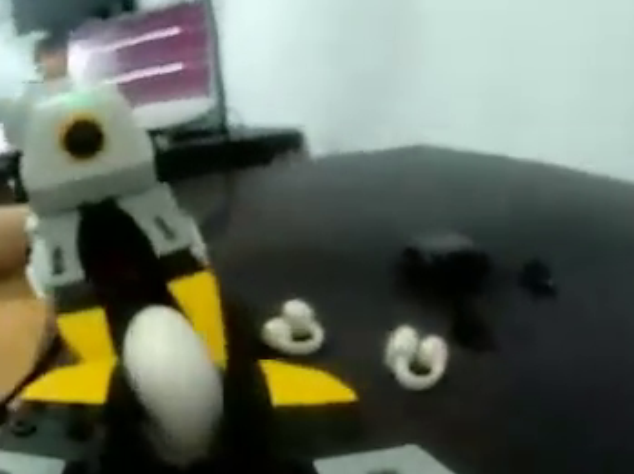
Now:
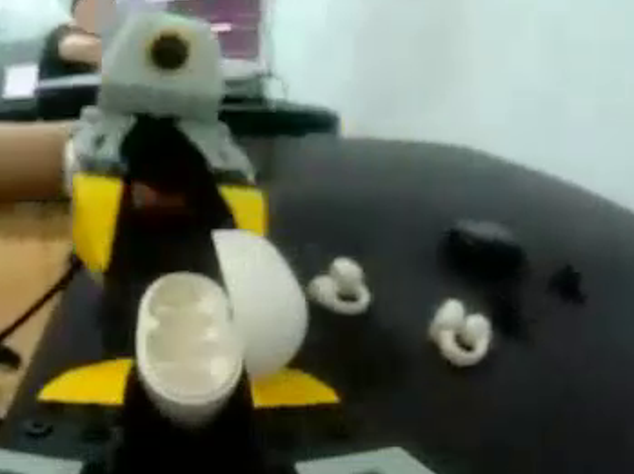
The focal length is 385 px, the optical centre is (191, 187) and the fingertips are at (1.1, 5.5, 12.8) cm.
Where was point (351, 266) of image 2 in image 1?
[302, 306]
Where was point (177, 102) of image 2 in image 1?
[107, 184]
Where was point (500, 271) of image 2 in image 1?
[456, 285]
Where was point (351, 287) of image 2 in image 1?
[304, 327]
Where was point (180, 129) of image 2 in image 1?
[122, 208]
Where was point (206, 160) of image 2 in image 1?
[150, 241]
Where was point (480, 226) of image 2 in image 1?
[435, 239]
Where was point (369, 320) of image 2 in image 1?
[325, 355]
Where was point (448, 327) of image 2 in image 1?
[402, 353]
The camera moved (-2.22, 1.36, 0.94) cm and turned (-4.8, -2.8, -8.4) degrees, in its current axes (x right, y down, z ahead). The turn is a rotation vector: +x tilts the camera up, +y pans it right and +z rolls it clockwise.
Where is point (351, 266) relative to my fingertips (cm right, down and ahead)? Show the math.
In image 1: (302, 306)
Lens distortion: too large to triangulate
Depth: about 17.0 cm
Right of the camera: about 7.6 cm
Down from the camera: about 3.8 cm
Offset = (right, down, depth) - fingertips = (7.6, 3.8, 17.0) - (1.1, 5.5, 12.8) = (6.5, -1.7, 4.2) cm
Would the fingertips close on that exact spot? no
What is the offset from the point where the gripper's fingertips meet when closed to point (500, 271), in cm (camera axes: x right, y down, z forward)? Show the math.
In image 1: (456, 285)
Lens distortion: too large to triangulate
Depth: about 17.0 cm
Right of the camera: about 18.4 cm
Down from the camera: about 5.0 cm
Offset = (right, down, depth) - fingertips = (18.4, 5.0, 17.0) - (1.1, 5.5, 12.8) = (17.3, -0.5, 4.2) cm
Would the fingertips close on that exact spot? no
